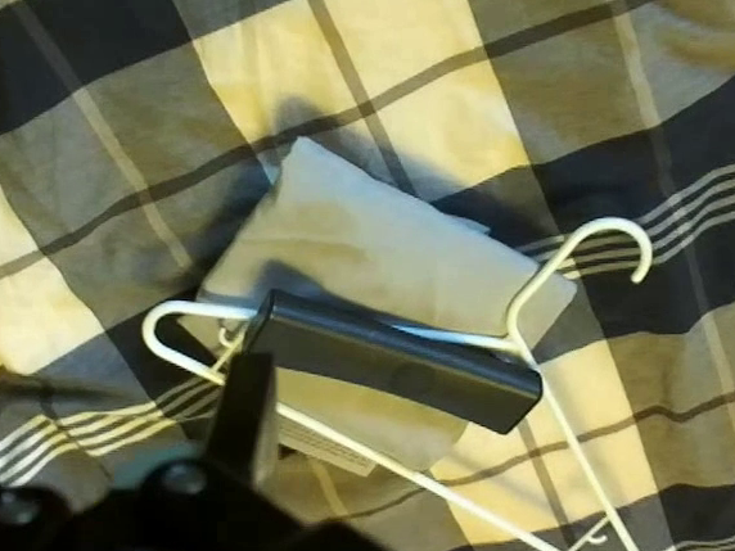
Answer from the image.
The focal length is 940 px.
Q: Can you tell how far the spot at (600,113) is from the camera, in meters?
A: Close to 0.569 m.
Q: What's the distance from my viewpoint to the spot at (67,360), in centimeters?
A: That's 65.7 cm.
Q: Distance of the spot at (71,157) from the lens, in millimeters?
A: The spot at (71,157) sits about 581 mm away.
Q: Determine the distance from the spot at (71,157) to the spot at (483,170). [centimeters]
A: The distance is about 25.7 cm.
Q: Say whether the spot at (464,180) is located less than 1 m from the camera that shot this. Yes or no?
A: yes
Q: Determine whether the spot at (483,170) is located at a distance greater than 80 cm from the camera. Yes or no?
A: no
